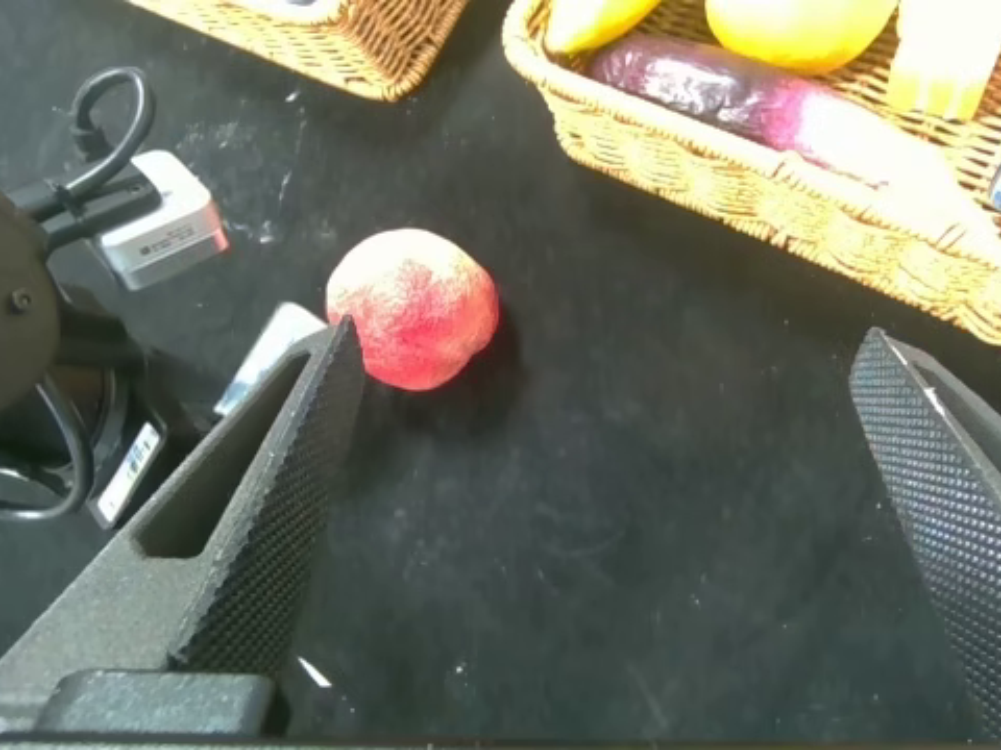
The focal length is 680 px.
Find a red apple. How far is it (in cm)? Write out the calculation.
Location: (416, 290)
Opposite edges: (356, 246), (465, 363)
Size in the image = sqrt((465 - 356)**2 + (363 - 246)**2) = 160 px
Real size ~ 6.7 cm
Distance = focal length * real size / size in the image = 680 * 6.7 / 160 = 28.5 cm
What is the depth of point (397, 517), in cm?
31.5
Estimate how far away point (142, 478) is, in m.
0.25
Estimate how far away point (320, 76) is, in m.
0.39
